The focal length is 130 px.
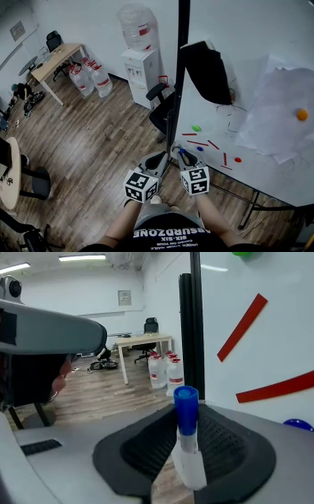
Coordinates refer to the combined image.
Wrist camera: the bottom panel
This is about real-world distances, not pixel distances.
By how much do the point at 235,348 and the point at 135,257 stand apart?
4.64m

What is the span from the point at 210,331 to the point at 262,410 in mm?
97

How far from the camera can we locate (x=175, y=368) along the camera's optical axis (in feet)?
6.27

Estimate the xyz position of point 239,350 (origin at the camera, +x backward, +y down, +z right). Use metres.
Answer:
(-0.104, -0.021, 0.073)

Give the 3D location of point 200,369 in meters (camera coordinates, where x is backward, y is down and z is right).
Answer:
(-0.178, -0.010, 0.059)

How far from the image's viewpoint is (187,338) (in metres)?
0.18

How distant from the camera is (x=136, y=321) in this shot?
432.0 cm

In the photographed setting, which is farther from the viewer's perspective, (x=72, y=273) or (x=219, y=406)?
(x=72, y=273)

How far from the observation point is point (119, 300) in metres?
3.91

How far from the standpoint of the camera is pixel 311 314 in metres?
0.04

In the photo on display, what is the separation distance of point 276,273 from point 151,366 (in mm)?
2183

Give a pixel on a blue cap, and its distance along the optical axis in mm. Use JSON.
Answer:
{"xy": [187, 412], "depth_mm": 110}

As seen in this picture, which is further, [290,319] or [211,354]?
[211,354]

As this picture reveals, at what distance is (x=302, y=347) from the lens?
0.167 ft

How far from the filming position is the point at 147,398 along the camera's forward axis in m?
2.08

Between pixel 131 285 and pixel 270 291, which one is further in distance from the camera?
pixel 131 285

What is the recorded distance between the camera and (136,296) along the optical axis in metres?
3.95

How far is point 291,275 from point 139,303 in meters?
4.73
